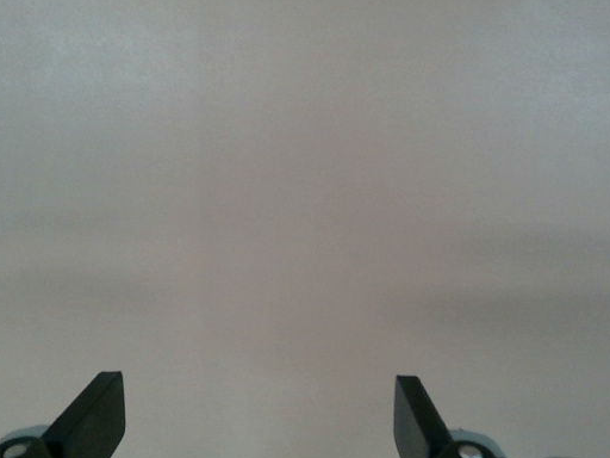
- Report the depth value at point <25, 237>. Measure in cm. Leave out the unit.
= 57.3
- What is the direct line distance between point <443, 388> and point <287, 166>, in cm? Leave out the unit.
= 34.1
- At what distance from the camera does point <443, 388> appear, in cm? Leave out the unit.
= 58.9
- Taking 70 cm as the threshold, is point <485, 81> beyond it from the camera? Yes or no?
= no
- Please report the distance between the lens and point <505, 197>. Measure in cm. Leave out the unit.
= 53.2
- Tell me if point <454, 346> is nearer to the camera than 30 cm. Yes or no?
= no
